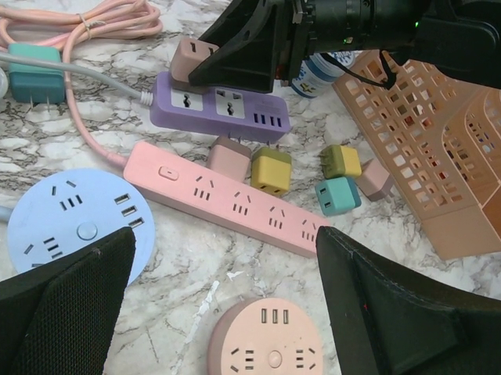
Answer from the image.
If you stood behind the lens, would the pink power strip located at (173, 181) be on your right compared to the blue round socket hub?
yes
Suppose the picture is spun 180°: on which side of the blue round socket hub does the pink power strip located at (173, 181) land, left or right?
left
